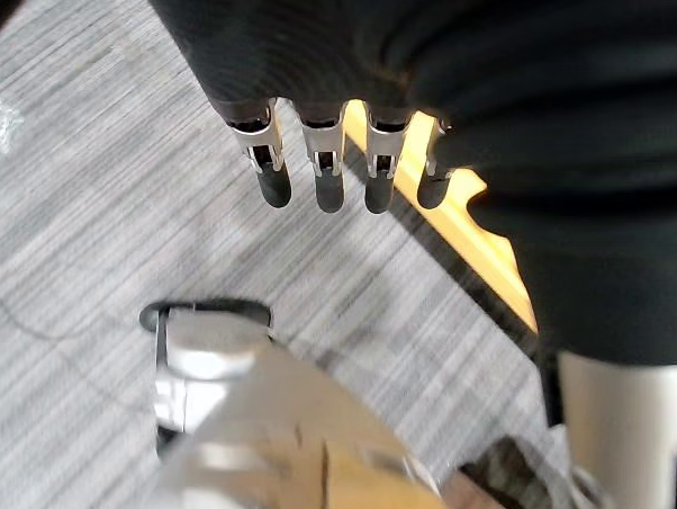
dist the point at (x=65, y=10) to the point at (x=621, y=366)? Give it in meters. 0.805
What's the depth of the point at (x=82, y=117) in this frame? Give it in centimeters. 54.4
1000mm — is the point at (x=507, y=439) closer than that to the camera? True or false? true
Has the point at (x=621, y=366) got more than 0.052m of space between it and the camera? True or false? true
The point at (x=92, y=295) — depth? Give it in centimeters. 51.7
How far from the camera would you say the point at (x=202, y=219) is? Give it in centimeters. 55.8
